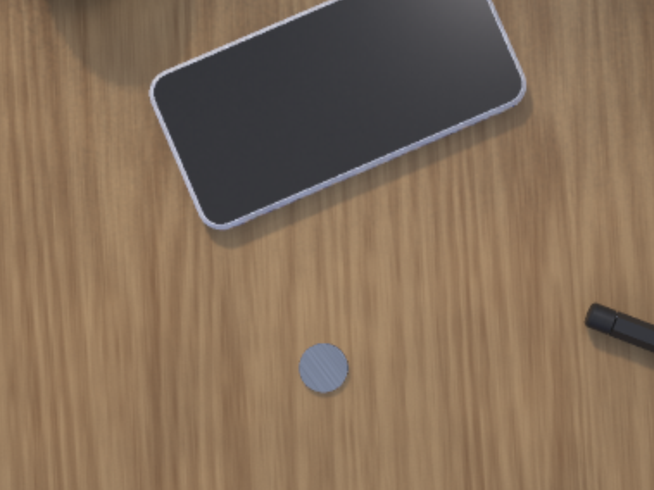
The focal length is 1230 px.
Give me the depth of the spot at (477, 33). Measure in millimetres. ~511 mm
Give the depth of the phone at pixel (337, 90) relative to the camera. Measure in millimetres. ~512 mm
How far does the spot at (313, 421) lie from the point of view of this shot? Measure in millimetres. ~514 mm
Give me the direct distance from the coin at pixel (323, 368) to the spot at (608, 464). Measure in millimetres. ~125 mm
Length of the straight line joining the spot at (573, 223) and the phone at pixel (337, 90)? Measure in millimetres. ~113 mm
